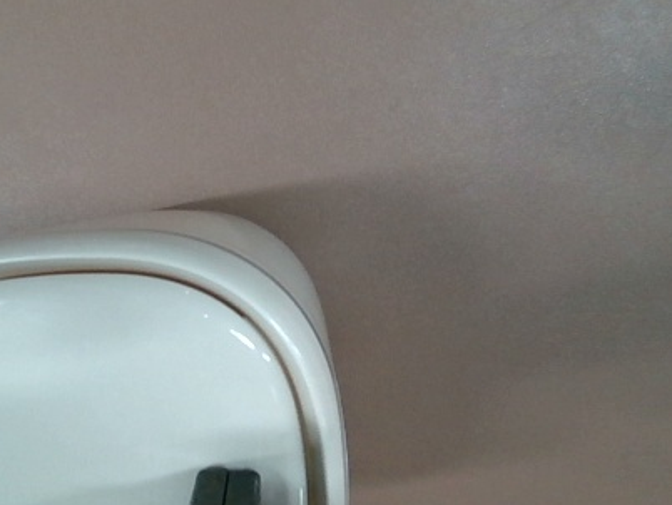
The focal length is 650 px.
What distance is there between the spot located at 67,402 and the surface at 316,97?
6.8 inches
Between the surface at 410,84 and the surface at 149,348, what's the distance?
6.9 inches
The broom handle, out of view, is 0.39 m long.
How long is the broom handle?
The broom handle is 0.39 m long.
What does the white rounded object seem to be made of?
It seems to be made of glossy plastic, though it could be another smooth, shiny material.
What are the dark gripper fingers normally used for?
Grasping and holding things
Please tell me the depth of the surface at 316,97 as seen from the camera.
10.8 inches
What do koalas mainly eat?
Eucalyptus leaves
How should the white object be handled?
Gently, to avoid scratching it
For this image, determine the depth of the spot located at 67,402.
5.7 inches
